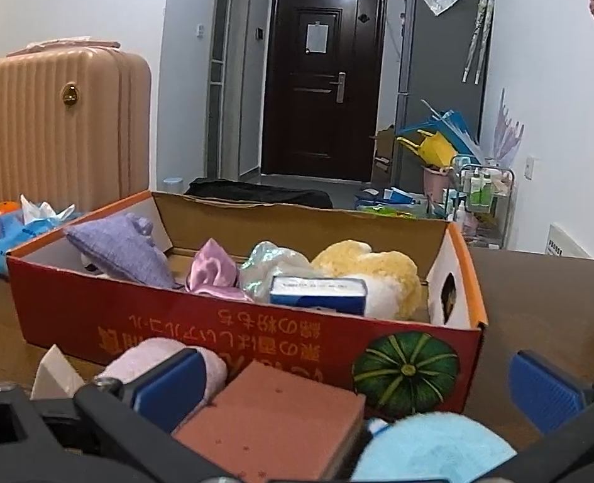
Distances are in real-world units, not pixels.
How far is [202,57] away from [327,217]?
120.78 inches

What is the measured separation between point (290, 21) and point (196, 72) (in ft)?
5.613

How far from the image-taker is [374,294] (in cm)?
32.4

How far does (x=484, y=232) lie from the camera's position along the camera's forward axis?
193.0 centimetres

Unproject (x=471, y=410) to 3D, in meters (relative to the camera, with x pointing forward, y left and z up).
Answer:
(0.265, -0.107, -0.107)

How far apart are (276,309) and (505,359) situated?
19.2 cm

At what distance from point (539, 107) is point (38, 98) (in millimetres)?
1651

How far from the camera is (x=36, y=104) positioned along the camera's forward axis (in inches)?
19.75

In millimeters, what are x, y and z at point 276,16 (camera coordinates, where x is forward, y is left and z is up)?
(4349, 257, 2266)

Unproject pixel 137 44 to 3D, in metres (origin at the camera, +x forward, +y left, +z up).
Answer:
(2.544, 0.995, 1.175)

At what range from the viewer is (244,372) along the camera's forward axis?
24.8cm

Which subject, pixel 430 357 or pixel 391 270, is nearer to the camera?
pixel 430 357

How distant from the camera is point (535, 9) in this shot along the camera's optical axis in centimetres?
159.2

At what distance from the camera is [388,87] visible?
4342 millimetres

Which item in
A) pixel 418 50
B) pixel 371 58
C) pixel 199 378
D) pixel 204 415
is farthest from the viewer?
pixel 371 58

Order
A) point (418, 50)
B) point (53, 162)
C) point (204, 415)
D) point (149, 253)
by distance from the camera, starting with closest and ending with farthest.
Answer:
point (204, 415) → point (149, 253) → point (53, 162) → point (418, 50)

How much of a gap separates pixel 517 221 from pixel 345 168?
3017 millimetres

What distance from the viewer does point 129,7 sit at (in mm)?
2484

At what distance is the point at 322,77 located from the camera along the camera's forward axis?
445.0 centimetres

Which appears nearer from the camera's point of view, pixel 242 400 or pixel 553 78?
pixel 242 400

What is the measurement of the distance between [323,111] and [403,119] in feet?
6.018

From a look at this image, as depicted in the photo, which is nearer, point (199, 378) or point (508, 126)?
point (199, 378)

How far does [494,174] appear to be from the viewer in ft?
5.928
